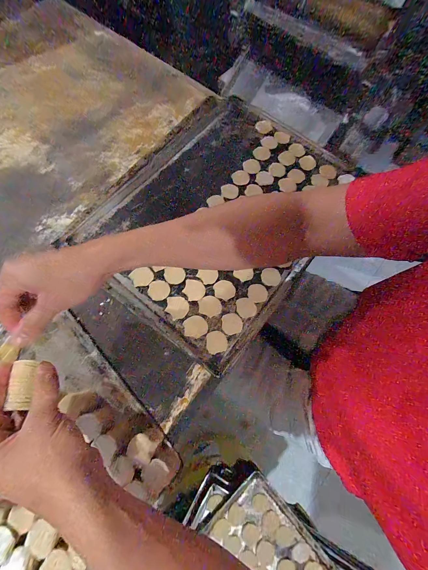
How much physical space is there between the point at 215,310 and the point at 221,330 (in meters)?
0.03

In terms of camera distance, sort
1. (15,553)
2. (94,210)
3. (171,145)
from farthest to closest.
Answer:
(171,145) → (94,210) → (15,553)

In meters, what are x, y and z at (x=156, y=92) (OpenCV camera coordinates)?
(-0.137, -0.458, 0.563)

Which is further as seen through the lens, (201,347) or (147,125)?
(147,125)

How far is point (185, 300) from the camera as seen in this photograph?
0.36m

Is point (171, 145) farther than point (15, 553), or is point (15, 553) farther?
point (171, 145)

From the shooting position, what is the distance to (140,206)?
0.43 metres

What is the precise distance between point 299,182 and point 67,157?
46.4cm

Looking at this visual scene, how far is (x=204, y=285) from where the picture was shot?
37.4 centimetres

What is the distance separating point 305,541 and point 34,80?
1.17m

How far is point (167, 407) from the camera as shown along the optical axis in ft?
1.13

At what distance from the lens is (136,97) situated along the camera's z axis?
22.30 inches

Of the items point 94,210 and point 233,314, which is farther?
point 94,210

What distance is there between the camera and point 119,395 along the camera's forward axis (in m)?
0.34

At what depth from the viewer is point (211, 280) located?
0.38 m

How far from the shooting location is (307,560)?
441 mm

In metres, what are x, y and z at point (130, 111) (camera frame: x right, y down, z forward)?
(-0.192, -0.400, 0.546)

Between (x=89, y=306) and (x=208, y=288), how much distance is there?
19.0cm

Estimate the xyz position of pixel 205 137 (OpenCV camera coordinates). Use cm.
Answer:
(-1.7, -29.9, 48.0)

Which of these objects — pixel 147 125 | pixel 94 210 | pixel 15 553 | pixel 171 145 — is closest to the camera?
pixel 15 553

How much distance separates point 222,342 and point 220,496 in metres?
0.35

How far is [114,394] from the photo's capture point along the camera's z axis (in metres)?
0.34

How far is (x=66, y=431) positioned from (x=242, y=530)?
0.45 metres
